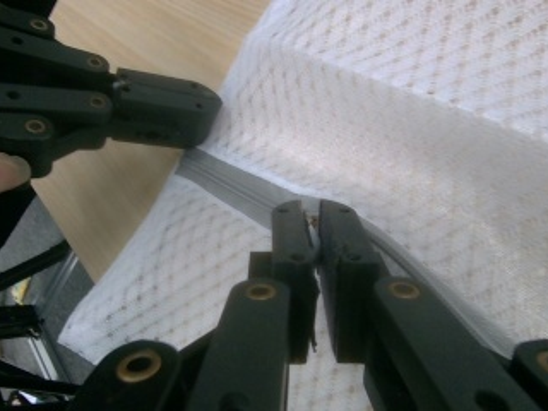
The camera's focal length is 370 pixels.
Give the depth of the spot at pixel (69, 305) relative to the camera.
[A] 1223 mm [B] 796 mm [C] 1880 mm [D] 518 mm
A
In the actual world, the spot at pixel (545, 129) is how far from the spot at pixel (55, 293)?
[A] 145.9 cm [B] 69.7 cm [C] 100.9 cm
A
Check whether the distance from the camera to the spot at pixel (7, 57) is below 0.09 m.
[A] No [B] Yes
A
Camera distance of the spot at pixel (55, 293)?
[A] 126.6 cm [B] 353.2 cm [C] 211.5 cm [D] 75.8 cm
A
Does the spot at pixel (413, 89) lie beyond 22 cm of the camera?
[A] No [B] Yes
A
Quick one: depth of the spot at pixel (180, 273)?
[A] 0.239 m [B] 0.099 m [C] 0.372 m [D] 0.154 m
D
